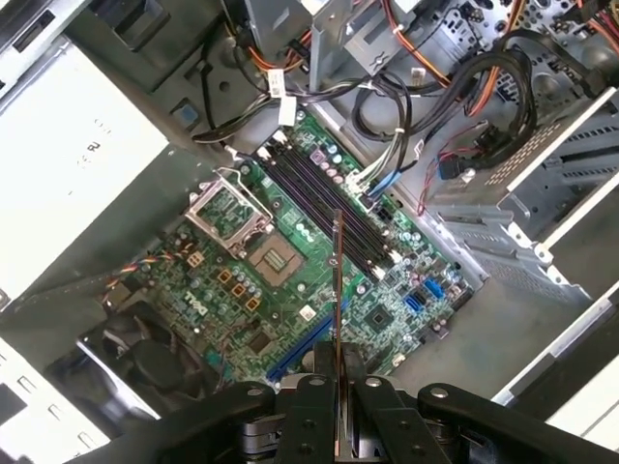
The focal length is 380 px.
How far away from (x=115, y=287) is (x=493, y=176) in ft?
1.069

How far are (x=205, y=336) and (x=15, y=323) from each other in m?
0.163

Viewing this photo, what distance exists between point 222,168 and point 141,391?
7.26 inches

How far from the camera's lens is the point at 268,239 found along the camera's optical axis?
1.177ft

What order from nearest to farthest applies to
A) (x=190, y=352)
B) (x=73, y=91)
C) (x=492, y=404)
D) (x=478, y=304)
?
(x=492, y=404)
(x=73, y=91)
(x=190, y=352)
(x=478, y=304)

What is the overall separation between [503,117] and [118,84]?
1.087 feet

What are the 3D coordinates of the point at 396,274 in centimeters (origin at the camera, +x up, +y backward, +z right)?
(-3.6, -36.5, 8.2)

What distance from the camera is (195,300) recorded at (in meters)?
0.363

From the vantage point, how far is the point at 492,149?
29.3 centimetres

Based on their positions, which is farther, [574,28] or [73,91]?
[574,28]

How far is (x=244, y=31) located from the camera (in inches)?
11.33

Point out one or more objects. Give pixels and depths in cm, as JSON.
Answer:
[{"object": "motherboard", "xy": [291, 320], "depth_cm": 36.7}, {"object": "CPU socket", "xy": [276, 259], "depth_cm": 36.0}]

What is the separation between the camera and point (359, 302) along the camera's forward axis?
0.367 m

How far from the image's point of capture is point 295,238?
1.182 feet

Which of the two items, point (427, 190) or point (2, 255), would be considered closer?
point (2, 255)

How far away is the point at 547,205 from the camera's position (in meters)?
0.372

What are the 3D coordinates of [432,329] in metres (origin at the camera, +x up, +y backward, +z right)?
(-0.089, -0.365, 0.118)

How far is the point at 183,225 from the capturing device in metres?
0.356
